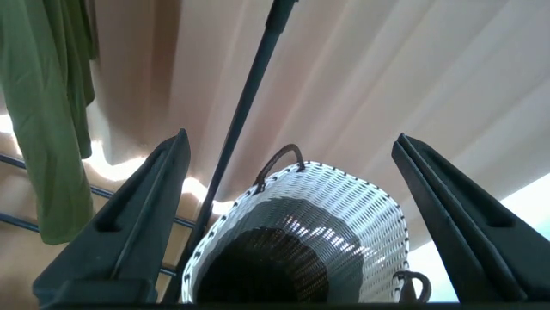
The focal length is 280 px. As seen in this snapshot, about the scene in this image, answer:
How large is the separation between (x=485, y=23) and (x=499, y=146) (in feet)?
1.074

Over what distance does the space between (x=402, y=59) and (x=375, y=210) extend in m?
0.339

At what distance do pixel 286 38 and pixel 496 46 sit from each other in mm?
372

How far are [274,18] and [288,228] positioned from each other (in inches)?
22.17

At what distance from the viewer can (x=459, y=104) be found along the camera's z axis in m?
0.581

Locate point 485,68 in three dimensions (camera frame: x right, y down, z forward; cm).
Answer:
(39.7, -16.4, 51.9)

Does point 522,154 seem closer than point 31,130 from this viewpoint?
No

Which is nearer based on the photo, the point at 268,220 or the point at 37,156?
the point at 37,156

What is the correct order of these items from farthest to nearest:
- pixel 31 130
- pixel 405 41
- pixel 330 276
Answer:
1. pixel 330 276
2. pixel 405 41
3. pixel 31 130

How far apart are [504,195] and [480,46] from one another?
0.491 meters

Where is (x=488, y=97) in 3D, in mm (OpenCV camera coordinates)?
(436, -118, 561)

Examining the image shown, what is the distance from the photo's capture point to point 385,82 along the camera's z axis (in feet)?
1.830

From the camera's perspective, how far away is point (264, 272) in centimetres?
79.7

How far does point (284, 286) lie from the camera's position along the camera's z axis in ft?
2.618

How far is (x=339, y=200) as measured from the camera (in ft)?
2.245

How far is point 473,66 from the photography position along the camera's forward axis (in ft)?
1.701

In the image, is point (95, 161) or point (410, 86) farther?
point (95, 161)

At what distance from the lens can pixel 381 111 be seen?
610 millimetres

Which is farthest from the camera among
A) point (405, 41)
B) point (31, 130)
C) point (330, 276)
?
point (330, 276)

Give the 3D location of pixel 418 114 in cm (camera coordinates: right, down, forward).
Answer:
(31.7, -8.9, 61.1)

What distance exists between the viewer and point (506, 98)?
558 mm

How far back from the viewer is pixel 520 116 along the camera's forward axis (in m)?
0.584

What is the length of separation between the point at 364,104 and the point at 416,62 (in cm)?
12.6
